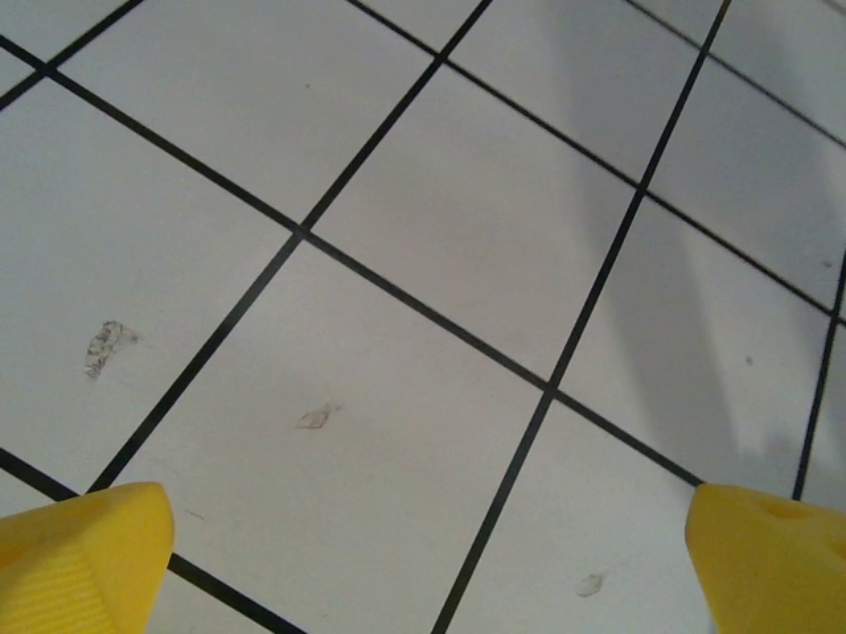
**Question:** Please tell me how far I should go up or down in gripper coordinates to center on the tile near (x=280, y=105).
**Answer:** Up by 5.8 centimetres

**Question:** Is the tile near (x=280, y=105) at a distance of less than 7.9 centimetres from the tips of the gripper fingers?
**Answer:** No

